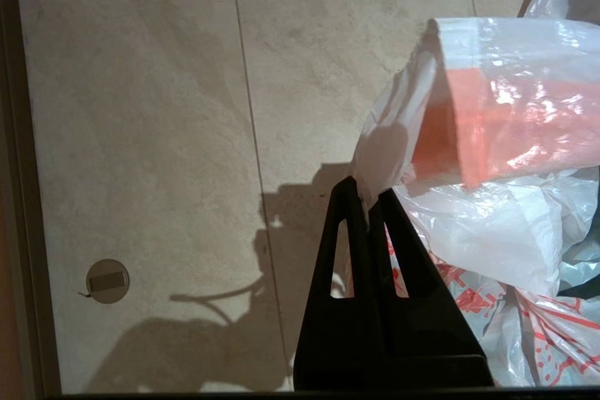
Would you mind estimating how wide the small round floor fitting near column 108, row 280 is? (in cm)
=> 6 centimetres
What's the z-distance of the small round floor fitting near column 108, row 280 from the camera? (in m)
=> 0.47 metres
